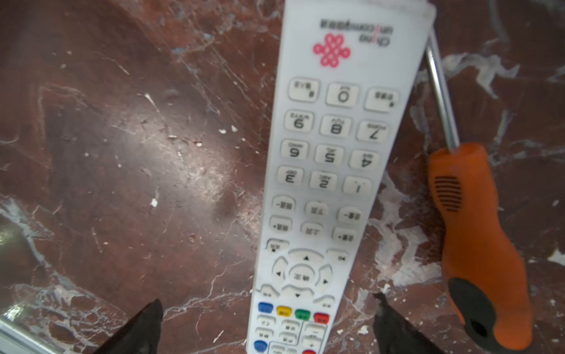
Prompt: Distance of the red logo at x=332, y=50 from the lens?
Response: 0.08 metres

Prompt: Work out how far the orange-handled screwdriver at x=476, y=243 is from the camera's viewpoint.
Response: 0.10 metres

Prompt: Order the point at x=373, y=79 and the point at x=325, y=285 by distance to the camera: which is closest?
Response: the point at x=373, y=79

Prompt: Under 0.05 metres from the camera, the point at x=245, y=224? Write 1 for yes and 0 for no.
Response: 0

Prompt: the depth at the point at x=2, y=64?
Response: 0.10 metres

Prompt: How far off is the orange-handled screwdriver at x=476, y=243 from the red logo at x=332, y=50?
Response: 0.10 metres

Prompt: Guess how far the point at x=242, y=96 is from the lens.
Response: 0.11 metres

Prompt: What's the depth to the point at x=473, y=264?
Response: 0.11 metres

